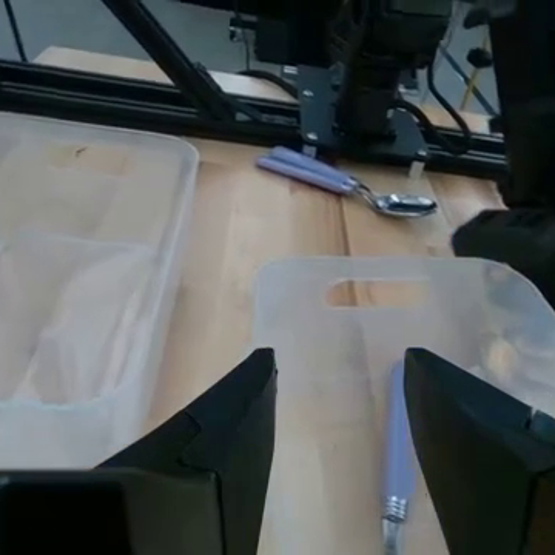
Would the fingertips overshoot the level of the handle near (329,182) were the gripper moved 150 mm forward along its axis? -> No
Is the handle in line with the gripper's direction of pointing to within 40 mm? -> Yes
